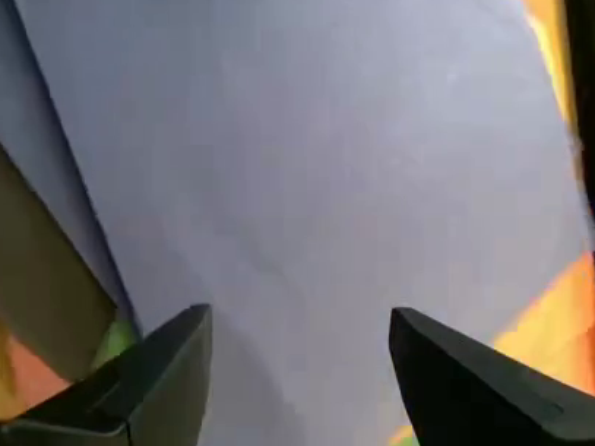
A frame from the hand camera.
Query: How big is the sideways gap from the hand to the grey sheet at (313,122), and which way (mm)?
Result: 10 millimeters right.
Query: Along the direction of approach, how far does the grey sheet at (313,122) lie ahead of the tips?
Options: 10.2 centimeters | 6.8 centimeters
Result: 10.2 centimeters
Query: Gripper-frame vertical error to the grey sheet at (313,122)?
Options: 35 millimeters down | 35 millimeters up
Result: 35 millimeters up
